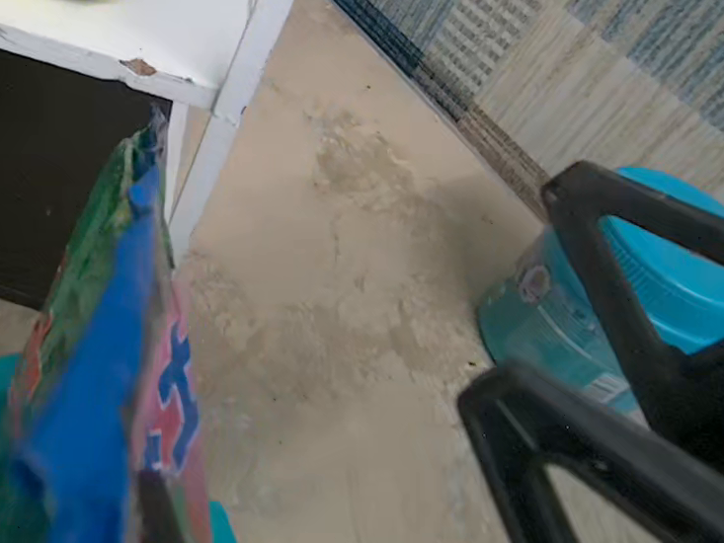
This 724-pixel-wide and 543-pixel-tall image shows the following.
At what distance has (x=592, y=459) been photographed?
13.0cm

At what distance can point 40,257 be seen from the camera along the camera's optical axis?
35.1 centimetres

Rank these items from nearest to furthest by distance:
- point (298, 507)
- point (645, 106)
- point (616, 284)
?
point (616, 284) → point (298, 507) → point (645, 106)

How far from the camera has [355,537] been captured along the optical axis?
0.370 m

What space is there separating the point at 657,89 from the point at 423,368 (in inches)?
11.14

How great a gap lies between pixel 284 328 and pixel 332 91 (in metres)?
0.236

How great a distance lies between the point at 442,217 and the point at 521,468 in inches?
16.23

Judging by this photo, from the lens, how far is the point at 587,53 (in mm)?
603

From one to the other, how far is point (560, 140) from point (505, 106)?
5.7cm

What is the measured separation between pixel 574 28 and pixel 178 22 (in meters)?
0.436

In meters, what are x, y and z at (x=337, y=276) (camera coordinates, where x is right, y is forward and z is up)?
(-0.019, 0.461, -0.002)

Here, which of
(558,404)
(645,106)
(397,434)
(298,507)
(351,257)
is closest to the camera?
(558,404)

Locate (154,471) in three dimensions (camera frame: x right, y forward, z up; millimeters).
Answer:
(-26, 85, -24)

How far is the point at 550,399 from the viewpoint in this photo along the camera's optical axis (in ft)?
0.421

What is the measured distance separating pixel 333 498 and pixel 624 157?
36.7 centimetres

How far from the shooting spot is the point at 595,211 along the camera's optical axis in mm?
207

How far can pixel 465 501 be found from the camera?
0.412 meters

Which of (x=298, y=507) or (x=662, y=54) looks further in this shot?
(x=662, y=54)

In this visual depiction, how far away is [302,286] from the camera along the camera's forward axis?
0.441 m

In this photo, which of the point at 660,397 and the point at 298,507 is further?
the point at 298,507

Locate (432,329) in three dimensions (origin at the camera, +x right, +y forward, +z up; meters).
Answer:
(0.037, 0.471, -0.031)

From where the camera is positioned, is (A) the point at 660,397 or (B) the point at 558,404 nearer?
(B) the point at 558,404

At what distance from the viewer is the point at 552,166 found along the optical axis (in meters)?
0.649
